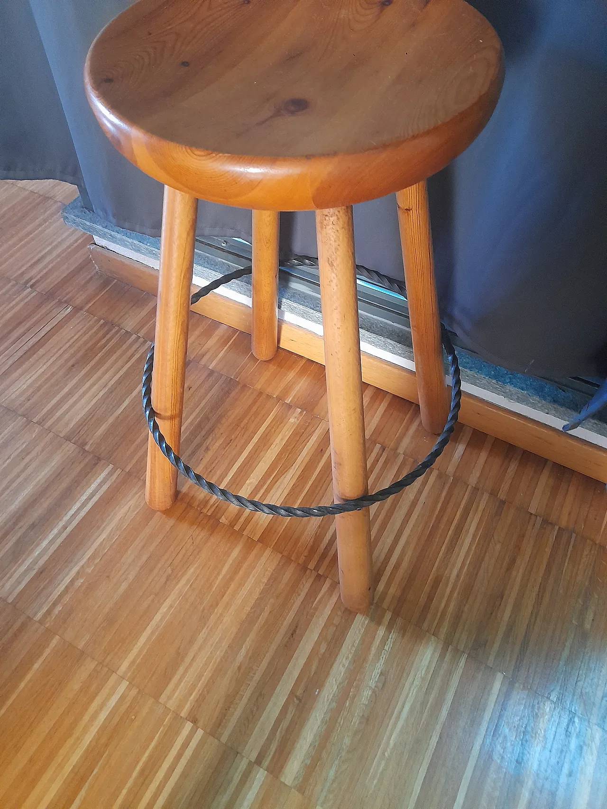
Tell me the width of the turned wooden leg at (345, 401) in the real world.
approximately 0.034 metres
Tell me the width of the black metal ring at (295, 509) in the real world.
approximately 0.359 metres
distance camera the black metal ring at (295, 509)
approximately 0.939 metres
